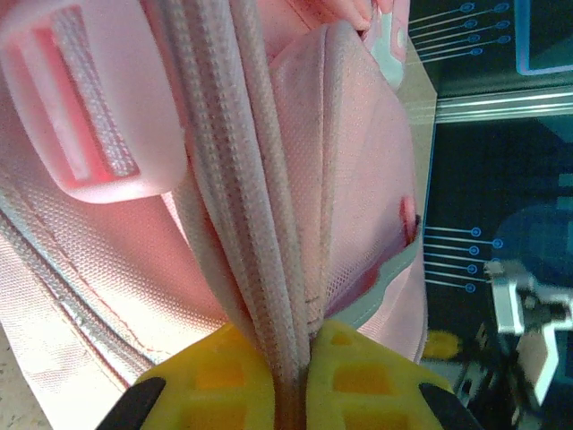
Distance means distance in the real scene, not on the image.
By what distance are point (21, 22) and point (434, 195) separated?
0.77m

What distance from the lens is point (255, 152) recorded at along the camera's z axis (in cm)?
7.2

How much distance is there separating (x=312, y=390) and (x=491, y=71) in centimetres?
71.0

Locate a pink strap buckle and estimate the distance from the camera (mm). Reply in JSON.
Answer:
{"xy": [89, 98], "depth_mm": 69}

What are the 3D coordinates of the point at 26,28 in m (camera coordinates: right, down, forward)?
(-0.050, -0.036, 0.066)

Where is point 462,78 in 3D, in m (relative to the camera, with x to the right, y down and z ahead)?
(0.329, -0.254, 0.646)

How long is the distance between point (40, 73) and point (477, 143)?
79.0 cm

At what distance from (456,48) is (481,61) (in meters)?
0.06

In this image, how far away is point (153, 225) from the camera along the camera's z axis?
0.315 ft

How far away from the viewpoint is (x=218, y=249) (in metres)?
0.08

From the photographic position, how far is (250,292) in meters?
0.07

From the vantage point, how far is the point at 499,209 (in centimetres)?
67.3

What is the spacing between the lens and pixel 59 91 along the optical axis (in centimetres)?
7.0

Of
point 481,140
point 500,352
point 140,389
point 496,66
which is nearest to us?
point 140,389

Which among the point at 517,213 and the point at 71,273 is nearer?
the point at 71,273

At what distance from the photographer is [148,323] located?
0.10 m

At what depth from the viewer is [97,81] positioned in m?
0.07

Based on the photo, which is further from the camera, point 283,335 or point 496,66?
point 496,66
